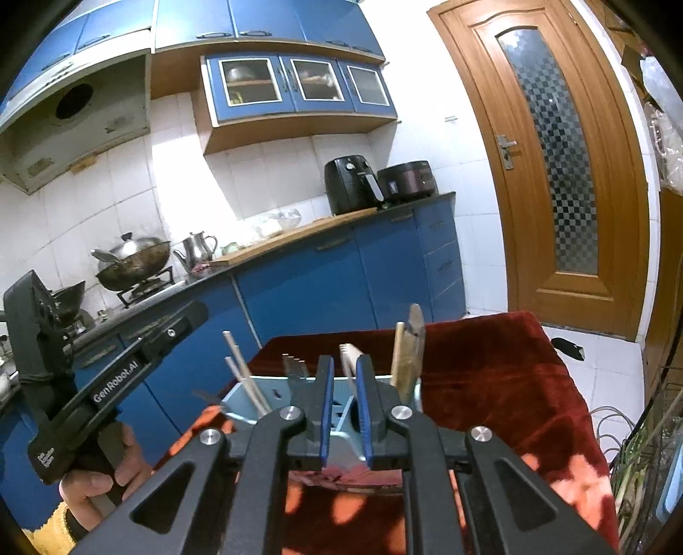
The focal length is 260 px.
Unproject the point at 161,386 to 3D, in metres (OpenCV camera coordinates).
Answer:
(-0.516, 0.256, 0.582)

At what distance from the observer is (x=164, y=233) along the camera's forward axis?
94.0 cm

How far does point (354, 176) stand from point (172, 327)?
1.155 metres

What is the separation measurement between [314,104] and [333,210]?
0.550 m

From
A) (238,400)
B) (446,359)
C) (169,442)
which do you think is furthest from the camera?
(169,442)

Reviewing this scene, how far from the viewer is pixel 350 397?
0.226m

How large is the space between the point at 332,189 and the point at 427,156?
629 millimetres

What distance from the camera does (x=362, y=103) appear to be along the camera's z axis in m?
1.125

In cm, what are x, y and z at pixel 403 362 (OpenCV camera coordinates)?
(4.8, 5.2, 19.9)

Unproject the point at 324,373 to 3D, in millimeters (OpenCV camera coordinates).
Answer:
(-7, 31, 103)

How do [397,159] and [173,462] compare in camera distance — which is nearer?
[173,462]

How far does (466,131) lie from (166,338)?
1495 mm

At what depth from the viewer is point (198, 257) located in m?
0.966

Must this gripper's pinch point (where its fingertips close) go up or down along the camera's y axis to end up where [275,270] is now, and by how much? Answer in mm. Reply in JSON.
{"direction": "up", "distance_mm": 114}

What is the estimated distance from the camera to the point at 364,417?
0.261 feet

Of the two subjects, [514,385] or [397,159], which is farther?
[397,159]

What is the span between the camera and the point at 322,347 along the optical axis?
512 mm

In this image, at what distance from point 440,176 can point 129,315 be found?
1.561 m

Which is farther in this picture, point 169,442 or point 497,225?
point 497,225

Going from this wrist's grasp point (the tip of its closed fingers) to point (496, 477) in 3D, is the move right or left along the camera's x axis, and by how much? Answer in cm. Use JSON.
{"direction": "right", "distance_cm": 3.8}

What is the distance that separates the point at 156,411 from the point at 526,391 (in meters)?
0.864

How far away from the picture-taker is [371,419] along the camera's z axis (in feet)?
0.249

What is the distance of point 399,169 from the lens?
1.224 meters

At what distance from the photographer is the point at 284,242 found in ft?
2.484

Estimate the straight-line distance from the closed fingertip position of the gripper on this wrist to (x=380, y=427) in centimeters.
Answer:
5.7

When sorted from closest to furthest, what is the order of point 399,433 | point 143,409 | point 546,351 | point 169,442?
point 399,433
point 546,351
point 143,409
point 169,442

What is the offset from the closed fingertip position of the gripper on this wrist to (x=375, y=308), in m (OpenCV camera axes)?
(0.132, 0.010, 0.922)
